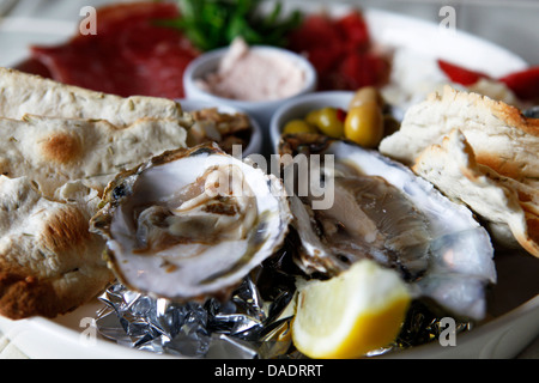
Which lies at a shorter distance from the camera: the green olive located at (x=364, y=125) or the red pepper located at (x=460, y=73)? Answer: I'd say the green olive.
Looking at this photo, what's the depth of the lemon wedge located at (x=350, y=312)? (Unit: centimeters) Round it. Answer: Close to 26 centimeters.
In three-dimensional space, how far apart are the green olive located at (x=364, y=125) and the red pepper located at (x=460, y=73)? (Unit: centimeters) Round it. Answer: About 11 centimeters.
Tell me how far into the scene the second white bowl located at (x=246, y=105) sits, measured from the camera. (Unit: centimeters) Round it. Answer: Roughly 45 centimeters from the viewpoint.
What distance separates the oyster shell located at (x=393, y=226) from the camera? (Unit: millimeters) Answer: Roughly 316 millimeters from the viewpoint.
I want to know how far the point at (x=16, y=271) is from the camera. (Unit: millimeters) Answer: It's 288 millimeters away.
